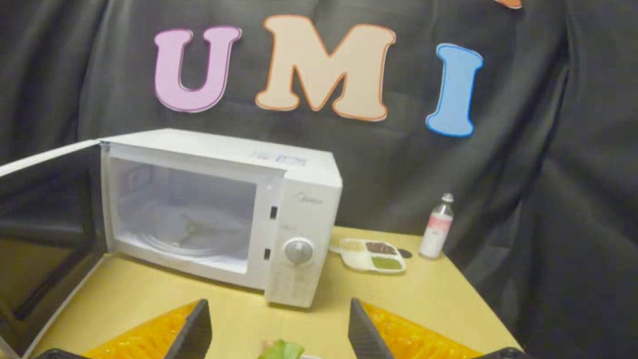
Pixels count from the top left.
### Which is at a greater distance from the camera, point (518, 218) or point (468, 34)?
That's point (518, 218).

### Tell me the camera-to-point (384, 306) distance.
Point (384, 306) sits about 20.9 inches away.

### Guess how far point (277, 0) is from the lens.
28.9 inches or so.

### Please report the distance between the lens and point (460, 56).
Point (460, 56) sits about 30.2 inches away.

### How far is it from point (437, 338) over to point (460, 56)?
roughly 37.0 inches

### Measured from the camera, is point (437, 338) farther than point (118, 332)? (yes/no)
No.

